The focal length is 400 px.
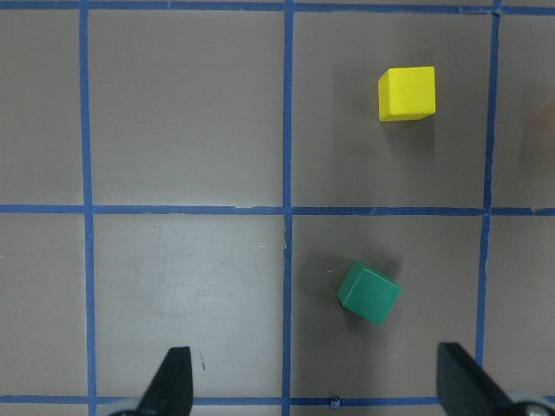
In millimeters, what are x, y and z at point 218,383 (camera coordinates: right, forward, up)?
(-76, 499, -216)

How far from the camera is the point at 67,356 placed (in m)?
0.494

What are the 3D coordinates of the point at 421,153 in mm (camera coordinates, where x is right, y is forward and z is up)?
(169, 482, 67)

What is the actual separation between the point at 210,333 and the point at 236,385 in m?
0.073

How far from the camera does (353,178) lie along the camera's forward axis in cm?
48.3

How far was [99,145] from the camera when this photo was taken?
47.6cm

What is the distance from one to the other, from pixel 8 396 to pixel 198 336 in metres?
0.249

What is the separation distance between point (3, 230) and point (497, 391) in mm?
541

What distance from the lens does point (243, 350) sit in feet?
1.627

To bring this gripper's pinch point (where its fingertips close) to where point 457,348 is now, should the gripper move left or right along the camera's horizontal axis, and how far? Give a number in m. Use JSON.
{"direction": "right", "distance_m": 0.048}

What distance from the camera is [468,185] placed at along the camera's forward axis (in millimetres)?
485

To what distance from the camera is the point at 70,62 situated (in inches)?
18.44

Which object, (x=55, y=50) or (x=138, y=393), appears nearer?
(x=55, y=50)

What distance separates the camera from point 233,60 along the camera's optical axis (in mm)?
471

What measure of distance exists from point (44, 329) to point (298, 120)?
15.76 inches

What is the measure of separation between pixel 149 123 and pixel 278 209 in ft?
0.601

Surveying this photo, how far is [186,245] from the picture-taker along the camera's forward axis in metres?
0.486

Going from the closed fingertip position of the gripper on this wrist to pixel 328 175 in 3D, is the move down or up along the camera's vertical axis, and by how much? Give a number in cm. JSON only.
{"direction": "up", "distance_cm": 9.8}

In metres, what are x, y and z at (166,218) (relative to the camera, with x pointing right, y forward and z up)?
(-0.137, 0.483, -0.011)

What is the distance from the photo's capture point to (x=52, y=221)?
1.580 feet

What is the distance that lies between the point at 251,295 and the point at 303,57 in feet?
0.957

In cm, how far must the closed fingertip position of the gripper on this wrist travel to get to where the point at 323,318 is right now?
34.5

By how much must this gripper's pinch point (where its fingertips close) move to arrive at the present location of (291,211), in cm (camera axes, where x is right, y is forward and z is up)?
(0.2, 32.4, 5.6)
